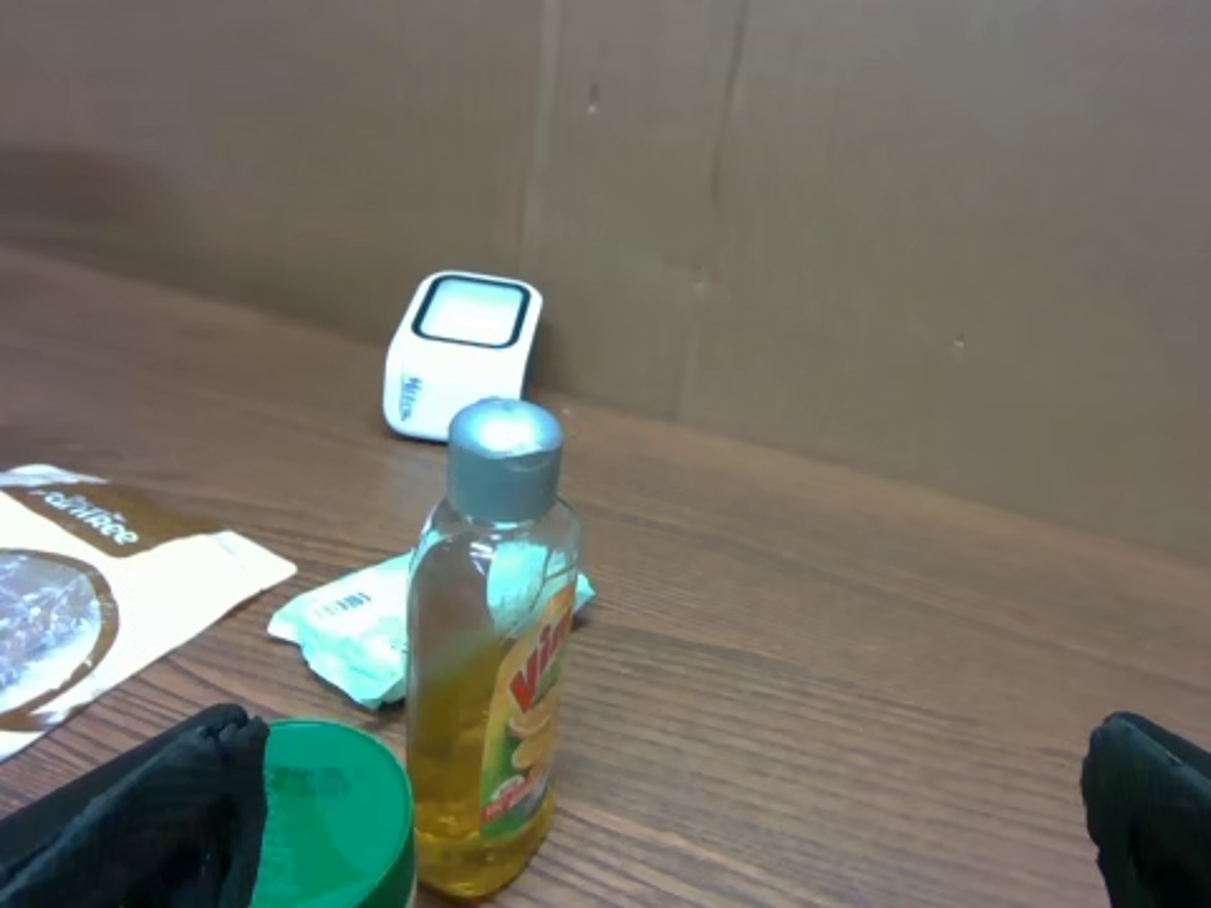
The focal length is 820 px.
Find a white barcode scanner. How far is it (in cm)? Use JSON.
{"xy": [462, 341], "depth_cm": 54.9}
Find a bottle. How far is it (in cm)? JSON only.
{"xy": [495, 553], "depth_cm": 22.4}
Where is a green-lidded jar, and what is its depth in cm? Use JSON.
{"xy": [339, 843], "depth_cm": 19.0}
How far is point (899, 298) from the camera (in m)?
0.581
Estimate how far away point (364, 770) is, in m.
0.208
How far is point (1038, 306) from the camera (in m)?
0.557
